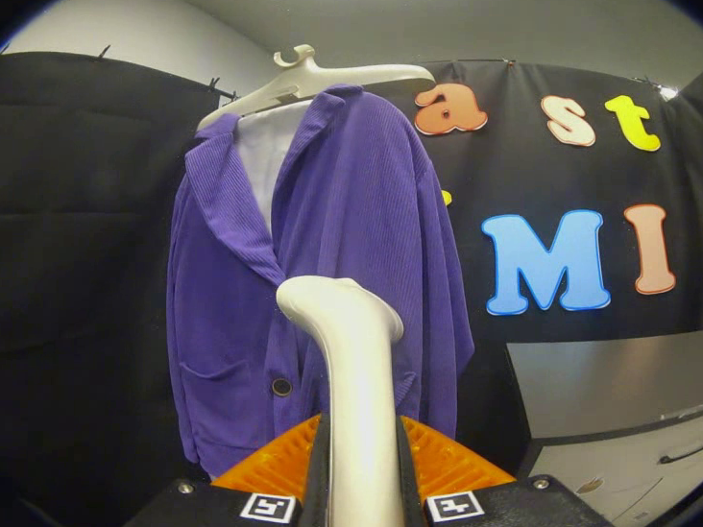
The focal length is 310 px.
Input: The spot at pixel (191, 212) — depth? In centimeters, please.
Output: About 36.0 centimeters.
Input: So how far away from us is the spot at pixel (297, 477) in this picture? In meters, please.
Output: Close to 0.081 meters.
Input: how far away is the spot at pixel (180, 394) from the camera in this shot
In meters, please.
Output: It's roughly 0.382 meters from the lens.
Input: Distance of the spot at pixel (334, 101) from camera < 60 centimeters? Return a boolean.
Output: true
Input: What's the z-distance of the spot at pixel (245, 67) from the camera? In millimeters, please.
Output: Roughly 1960 millimeters from the viewpoint.
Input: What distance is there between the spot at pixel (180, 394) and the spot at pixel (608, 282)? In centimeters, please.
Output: 97.6 centimeters or so.
